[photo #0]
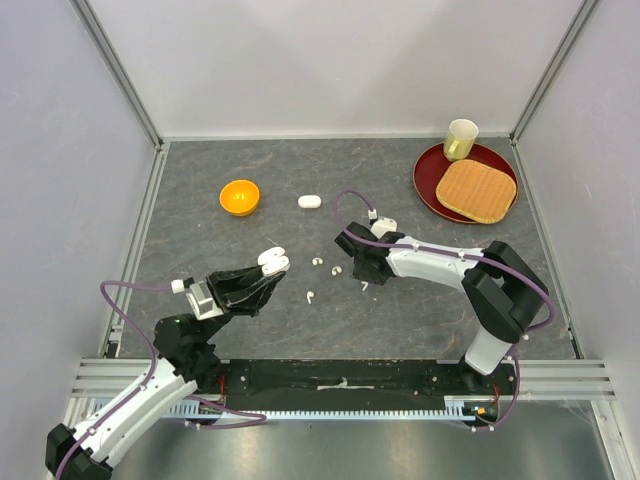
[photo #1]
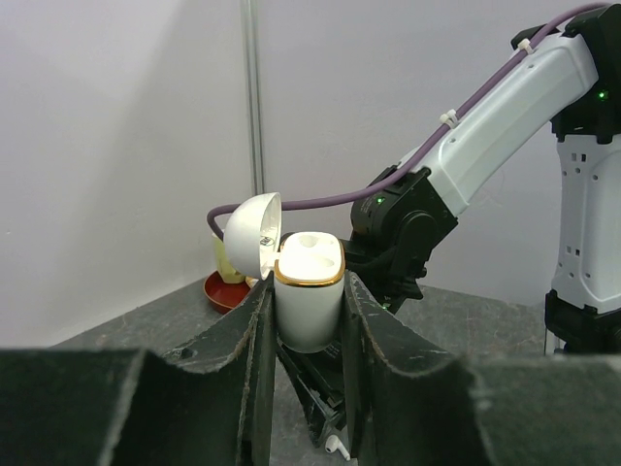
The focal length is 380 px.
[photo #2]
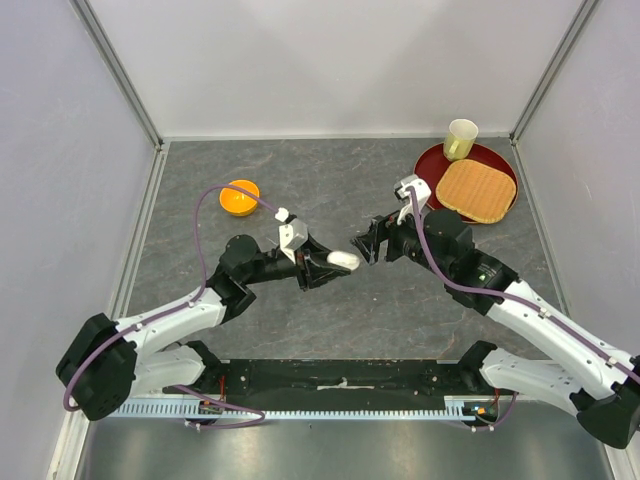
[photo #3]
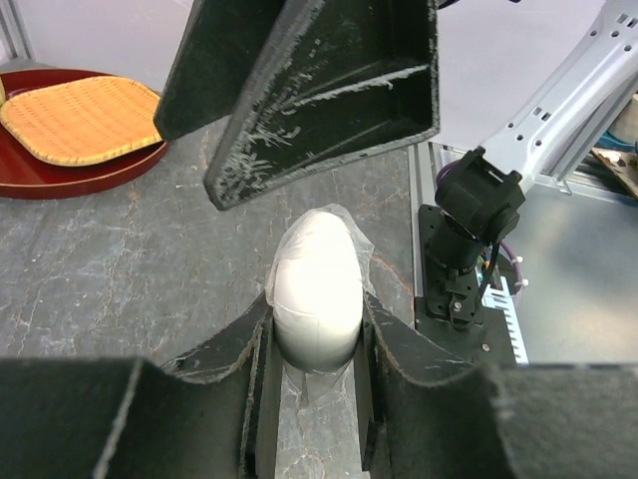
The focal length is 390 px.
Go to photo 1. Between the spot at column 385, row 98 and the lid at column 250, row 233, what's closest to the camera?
The lid at column 250, row 233 is closest.

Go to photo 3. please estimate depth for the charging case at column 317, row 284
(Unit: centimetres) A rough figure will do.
Looks like 10 cm.

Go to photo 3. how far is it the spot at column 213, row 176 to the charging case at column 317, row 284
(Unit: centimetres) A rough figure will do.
My estimate is 5 cm.

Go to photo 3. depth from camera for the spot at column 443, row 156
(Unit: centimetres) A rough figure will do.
About 71 cm.

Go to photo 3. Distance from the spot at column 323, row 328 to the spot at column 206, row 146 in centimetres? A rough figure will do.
approx 56 cm

